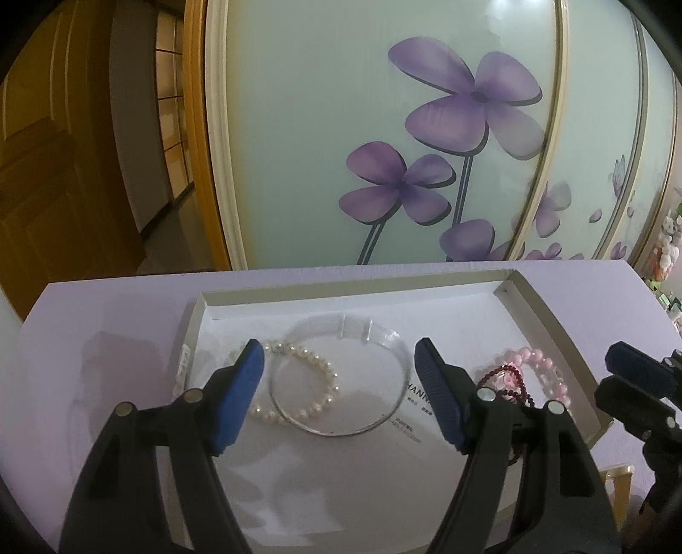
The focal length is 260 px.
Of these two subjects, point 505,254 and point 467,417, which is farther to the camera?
point 505,254

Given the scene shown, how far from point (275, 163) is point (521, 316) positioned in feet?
1.74

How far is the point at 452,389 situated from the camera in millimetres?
78

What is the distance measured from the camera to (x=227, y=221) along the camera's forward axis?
57.9 centimetres

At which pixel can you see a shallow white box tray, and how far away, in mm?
(350, 293), 231 mm

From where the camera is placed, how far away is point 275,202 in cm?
58.4

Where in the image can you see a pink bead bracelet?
[541,362]

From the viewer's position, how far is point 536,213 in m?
0.72

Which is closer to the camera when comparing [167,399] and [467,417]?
[467,417]

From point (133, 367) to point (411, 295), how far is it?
0.27 m

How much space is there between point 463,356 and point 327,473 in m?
0.14

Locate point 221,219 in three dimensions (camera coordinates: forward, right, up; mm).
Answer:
(577, -290, 139)

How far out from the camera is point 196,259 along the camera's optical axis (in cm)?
165.4

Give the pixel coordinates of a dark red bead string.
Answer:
(517, 383)

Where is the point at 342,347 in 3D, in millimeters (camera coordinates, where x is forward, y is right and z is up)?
(204, 2, -56)

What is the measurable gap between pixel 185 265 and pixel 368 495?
1.86 m

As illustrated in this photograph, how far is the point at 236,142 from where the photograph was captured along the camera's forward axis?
474 mm

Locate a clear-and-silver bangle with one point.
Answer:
(375, 419)

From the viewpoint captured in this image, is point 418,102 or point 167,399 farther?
point 418,102

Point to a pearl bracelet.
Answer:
(317, 375)

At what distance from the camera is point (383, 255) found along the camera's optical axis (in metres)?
0.73

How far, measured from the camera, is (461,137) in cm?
51.7
